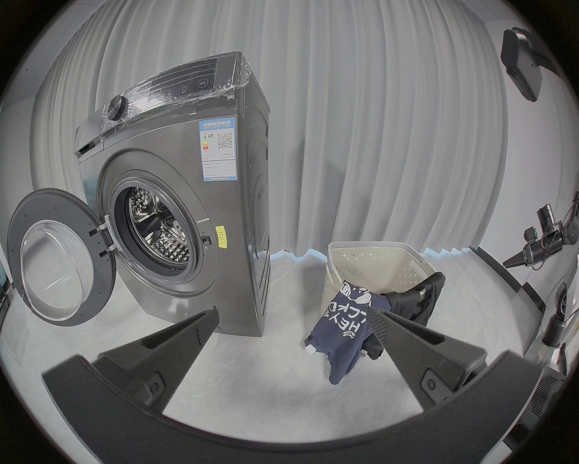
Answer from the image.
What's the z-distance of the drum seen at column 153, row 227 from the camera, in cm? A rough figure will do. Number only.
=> 56
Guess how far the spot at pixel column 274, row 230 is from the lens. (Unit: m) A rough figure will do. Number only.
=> 0.96
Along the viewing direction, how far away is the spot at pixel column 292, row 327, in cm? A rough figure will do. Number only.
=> 62
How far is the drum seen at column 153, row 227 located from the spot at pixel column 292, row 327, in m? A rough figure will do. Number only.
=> 0.76
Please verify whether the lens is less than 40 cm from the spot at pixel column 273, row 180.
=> No.
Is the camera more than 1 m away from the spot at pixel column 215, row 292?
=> No.
